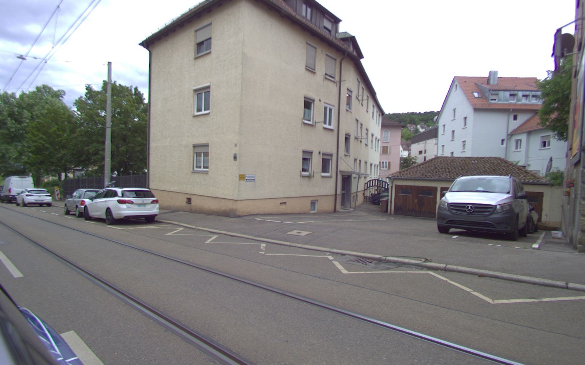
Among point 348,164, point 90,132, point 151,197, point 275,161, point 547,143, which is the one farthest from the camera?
point 90,132

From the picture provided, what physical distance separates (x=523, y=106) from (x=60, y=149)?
56398 mm

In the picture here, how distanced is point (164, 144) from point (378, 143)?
24702 millimetres

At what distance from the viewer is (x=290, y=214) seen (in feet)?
51.3

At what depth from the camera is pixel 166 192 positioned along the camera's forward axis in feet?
56.0

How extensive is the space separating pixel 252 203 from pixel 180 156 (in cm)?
526

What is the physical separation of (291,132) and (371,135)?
51.8 feet

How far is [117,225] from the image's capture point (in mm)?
11666

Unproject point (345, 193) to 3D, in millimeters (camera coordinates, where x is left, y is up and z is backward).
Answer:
(-3905, -808, -20714)

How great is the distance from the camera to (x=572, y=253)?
588 cm

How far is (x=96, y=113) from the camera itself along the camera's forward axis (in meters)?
33.9

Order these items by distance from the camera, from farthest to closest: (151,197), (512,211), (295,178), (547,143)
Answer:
(547,143)
(295,178)
(151,197)
(512,211)

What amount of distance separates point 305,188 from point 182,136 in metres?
7.06

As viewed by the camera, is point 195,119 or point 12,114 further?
point 12,114

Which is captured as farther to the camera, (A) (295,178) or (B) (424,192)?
(B) (424,192)

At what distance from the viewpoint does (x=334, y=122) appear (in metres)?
18.5

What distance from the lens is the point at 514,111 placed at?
1370 inches

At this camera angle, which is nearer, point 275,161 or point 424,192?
point 275,161

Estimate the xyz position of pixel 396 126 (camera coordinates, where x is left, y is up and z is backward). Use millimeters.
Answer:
(-19775, 9855, -55454)

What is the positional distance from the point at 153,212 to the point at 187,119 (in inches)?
213

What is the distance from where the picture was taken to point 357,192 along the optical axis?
813 inches

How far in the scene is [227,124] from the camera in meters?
13.4

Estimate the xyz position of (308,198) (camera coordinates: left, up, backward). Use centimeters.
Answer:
(-114, -92, -1682)
